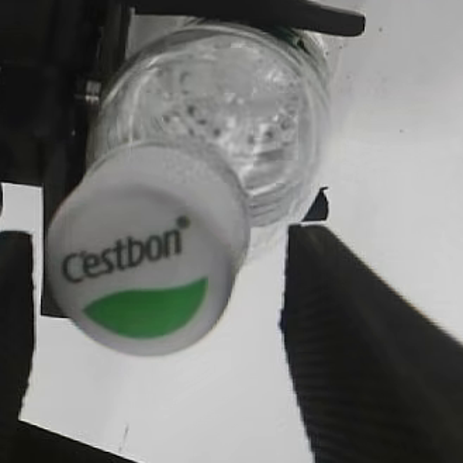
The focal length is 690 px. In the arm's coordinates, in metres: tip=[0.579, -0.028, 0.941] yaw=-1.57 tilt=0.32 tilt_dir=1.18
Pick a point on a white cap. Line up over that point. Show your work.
White cap: at (148, 244)
Where the gripper would land: (159, 279)
Gap right in the picture ≈ 0.001 m
Gap up in the picture ≈ 0.012 m
Picture right, in the arm's axes = (cos(yaw), sin(yaw)) = (cos(-1.57), sin(-1.57)) = (0.001, -1.000)
Picture up, in the arm's axes = (-sin(yaw), cos(yaw)) = (1.000, 0.001)
Move = gap right × picture right + gap up × picture up = 0.001 × (0.001, -1.000) + 0.012 × (1.000, 0.001) = (0.012, -0.001) m
Goal = tip + move = (0.579, -0.028) + (0.012, -0.001) = (0.591, -0.029) m
Length of the move = √(0.012² + (-0.001)²) = 0.012 m
Lined up already (within 0.02 m)? 0.012 < 0.02, so yes
